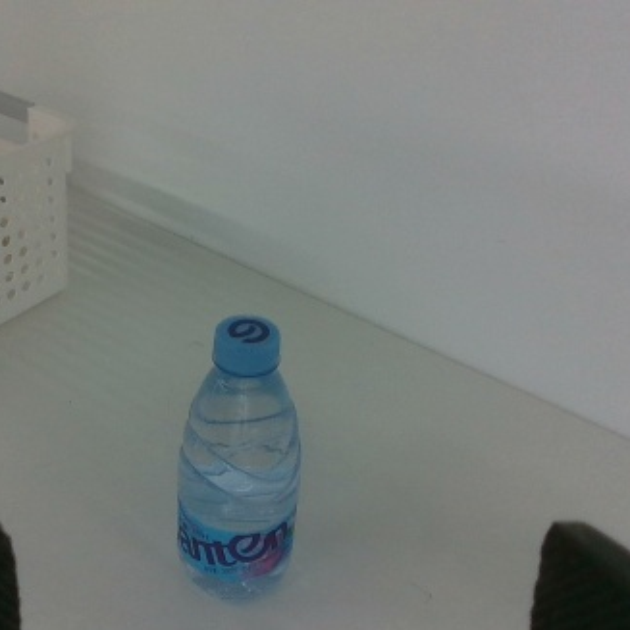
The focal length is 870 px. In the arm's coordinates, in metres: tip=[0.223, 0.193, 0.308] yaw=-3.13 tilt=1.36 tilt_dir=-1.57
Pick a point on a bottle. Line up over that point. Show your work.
Bottle: at (239, 465)
Going straight down, the gripper lands: below the picture
Offset right in the picture: about 0.002 m
Offset up in the picture: about 0.239 m
Picture right, in the arm's axes = (cos(yaw), sin(yaw)) = (cos(-3.13), sin(-3.13)) = (-1.000, -0.012)
Picture up, in the arm's axes = (-sin(yaw), cos(yaw)) = (0.012, -1.000)
Move = offset right * picture right + offset up * picture up = 0.002 * (-1.000, -0.012) + 0.239 * (0.012, -1.000) = (0.001, -0.239) m
New position = tip + move = (0.223, 0.193) + (0.001, -0.239) = (0.224, -0.046) m
Distance to move = sqrt(0.001^2 + (-0.239)^2) = 0.239 m
Lined up before moving (within 0.02 m)? 0.239 >= 0.02, so no
